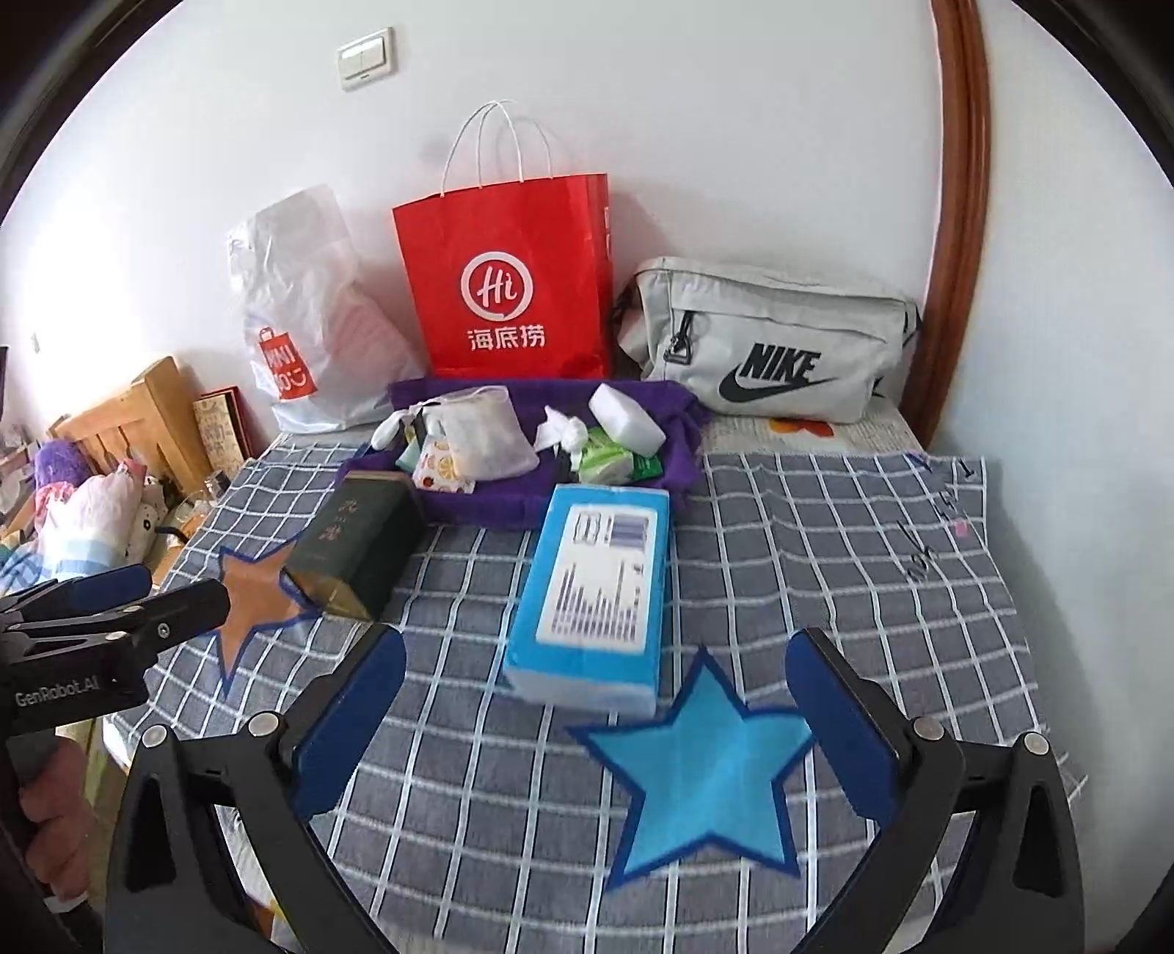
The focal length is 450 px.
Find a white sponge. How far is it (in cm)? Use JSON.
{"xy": [625, 422], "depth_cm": 40.6}
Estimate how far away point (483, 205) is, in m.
0.395
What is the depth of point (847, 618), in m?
0.301
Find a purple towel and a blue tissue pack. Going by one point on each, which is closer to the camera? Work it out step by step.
Purple towel: pixel (499, 505), depth ~ 37.8 cm
Blue tissue pack: pixel (585, 630), depth ~ 25.7 cm
Depths: 25.7 < 37.8
Answer: blue tissue pack
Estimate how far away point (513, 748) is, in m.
0.253
